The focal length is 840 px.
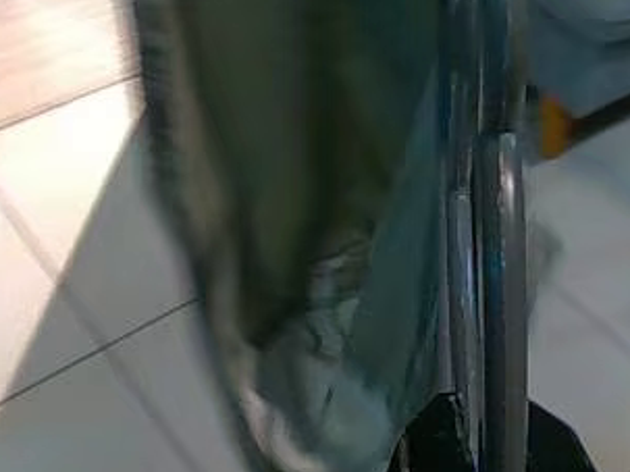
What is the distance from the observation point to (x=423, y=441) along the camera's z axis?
0.079 metres

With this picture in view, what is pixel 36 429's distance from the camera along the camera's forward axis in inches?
38.14

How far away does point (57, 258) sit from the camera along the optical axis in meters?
1.126

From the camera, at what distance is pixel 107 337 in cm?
104.7

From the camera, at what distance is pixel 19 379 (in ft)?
3.305
